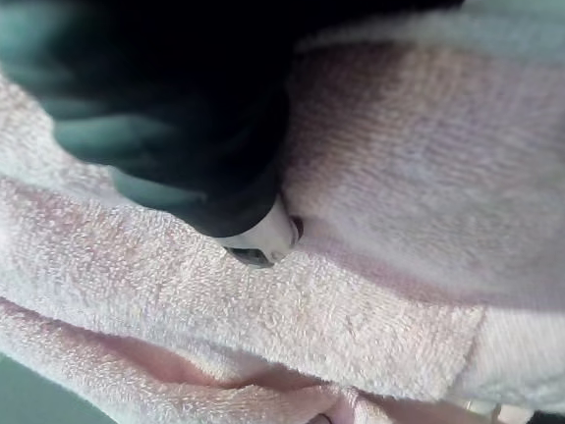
Input: Depth of the folds at x=388, y=146 from the viewer?
A. 3.2 in B. 2.2 in C. 4.7 in D. 7.0 in
Output: A.
Input: What is the depth value of the spot at x=352, y=66?
A. 2.1 in B. 3.0 in
Output: B.
Input: Guess how far the spot at x=233, y=214 is from the lens.
A. 5.6 in B. 3.1 in
Output: B.
Input: What is the depth value of the spot at x=505, y=401?
A. 4.8 in B. 6.9 in
Output: A.
Input: Between the spot at x=77, y=24 and the folds at x=388, y=146, what's the distance?
A. 2.8 in B. 4.4 in C. 6.9 in D. 1.8 in
Output: A.
Input: Would the spot at x=82, y=213 be more than 5 in from the camera in this shot?
A. No B. Yes
Output: A.
Input: Estimate depth: the spot at x=19, y=94.
A. 3.5 in B. 2.3 in
Output: A.
